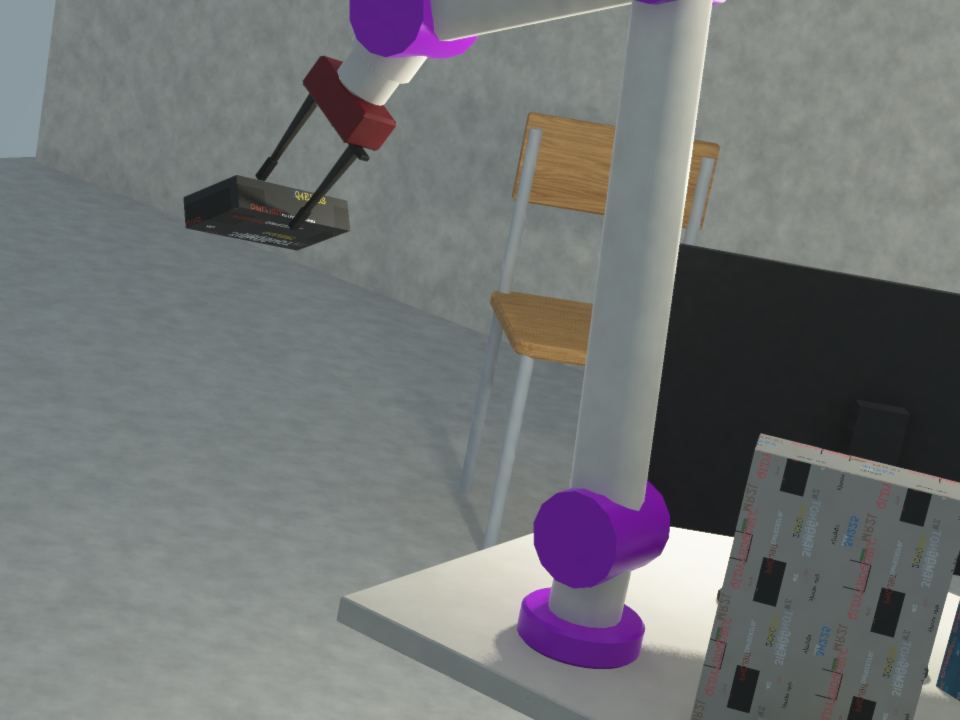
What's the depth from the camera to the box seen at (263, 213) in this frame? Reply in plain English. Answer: The distance between the lens and the box seen at (263, 213) is 2.14 metres.
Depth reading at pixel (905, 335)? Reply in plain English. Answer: The distance from the camera to pixel (905, 335) is 2.07 metres.
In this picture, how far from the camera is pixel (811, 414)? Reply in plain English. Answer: From the viewpoint of this photo, pixel (811, 414) is 2.09 metres away.
